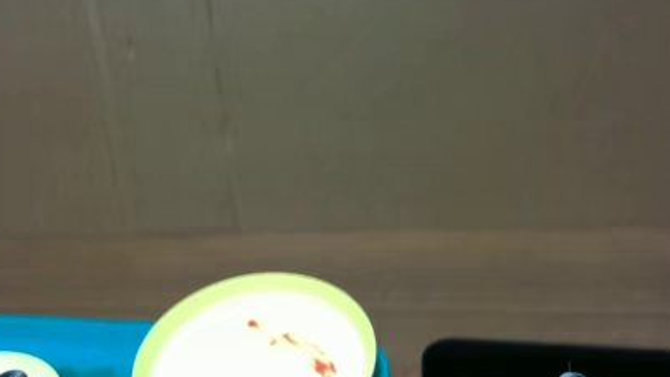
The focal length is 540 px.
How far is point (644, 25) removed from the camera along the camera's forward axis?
564 millimetres

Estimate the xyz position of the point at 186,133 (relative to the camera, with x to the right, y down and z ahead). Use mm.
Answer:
(-179, -66, 633)

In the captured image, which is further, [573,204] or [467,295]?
[573,204]

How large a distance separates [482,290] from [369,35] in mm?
287

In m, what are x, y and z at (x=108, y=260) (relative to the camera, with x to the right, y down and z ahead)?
(-0.270, 0.086, 0.616)

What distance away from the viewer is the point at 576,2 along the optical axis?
0.560 metres

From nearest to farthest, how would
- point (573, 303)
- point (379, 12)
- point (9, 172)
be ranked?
1. point (573, 303)
2. point (379, 12)
3. point (9, 172)

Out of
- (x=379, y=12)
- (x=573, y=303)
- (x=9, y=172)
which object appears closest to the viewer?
(x=573, y=303)

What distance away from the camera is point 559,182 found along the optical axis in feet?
2.057

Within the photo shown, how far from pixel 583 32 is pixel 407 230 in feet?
0.914

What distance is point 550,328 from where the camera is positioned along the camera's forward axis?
18.56 inches

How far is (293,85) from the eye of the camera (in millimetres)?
606

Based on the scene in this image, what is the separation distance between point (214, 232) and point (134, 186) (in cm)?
11.6

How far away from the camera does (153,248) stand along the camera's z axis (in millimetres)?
642

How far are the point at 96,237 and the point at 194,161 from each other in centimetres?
17.1

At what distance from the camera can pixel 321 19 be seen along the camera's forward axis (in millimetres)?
580

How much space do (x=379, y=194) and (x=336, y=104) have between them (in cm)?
11.8

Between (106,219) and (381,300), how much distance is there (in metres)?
0.384

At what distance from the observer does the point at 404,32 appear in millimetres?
580

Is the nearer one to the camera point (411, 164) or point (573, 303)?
point (573, 303)

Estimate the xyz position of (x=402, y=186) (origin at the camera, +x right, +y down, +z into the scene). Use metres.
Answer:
(0.078, -0.003, 0.640)

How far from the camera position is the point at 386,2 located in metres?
0.570

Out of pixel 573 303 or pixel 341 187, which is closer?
pixel 573 303
